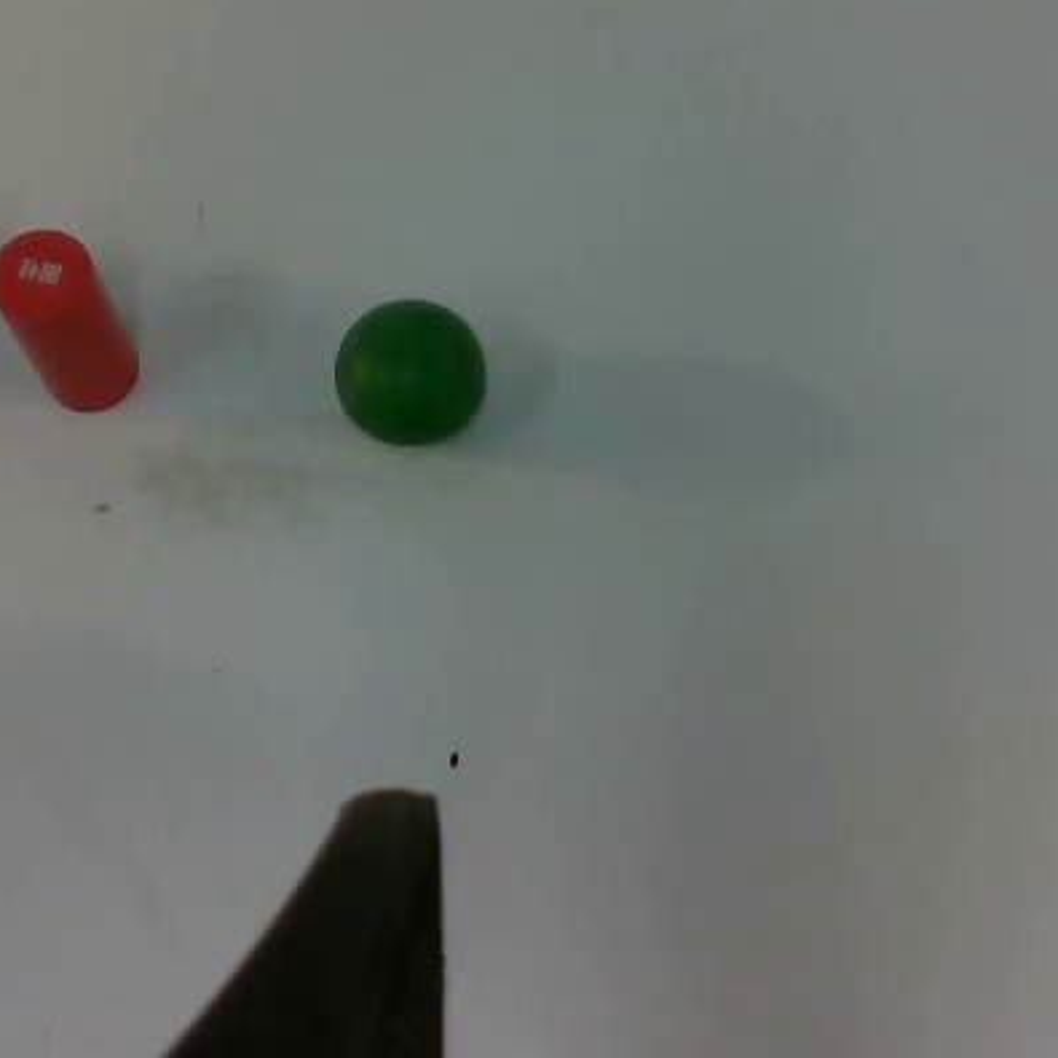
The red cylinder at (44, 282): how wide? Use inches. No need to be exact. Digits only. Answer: 1
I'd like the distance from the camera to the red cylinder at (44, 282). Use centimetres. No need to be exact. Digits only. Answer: 45
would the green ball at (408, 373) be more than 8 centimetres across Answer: Nope.
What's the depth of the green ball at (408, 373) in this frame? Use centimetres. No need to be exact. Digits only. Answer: 47
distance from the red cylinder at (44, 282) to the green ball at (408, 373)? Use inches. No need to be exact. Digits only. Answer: 4
